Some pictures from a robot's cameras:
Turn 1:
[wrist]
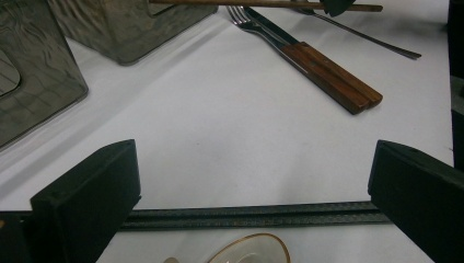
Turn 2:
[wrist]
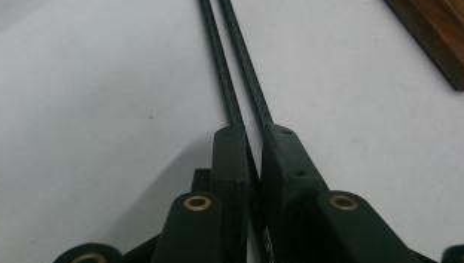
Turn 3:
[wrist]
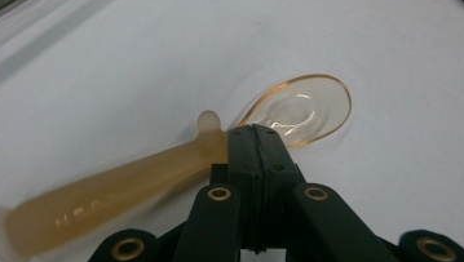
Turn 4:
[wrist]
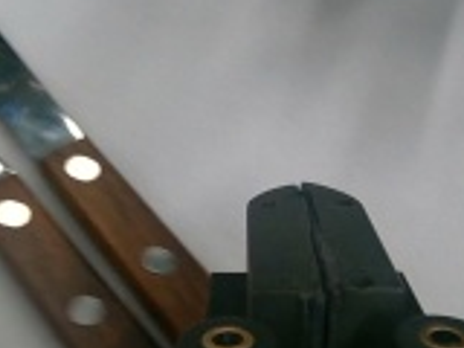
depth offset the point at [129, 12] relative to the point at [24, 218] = 43 millimetres
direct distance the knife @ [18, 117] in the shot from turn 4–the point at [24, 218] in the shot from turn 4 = 29 millimetres
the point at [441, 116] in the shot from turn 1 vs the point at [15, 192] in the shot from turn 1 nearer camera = the point at [15, 192] in the shot from turn 1
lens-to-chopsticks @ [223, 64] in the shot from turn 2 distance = 128 millimetres
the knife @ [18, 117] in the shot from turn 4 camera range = 146 millimetres
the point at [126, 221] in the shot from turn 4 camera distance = 130 millimetres
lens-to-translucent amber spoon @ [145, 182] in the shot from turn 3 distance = 96 millimetres
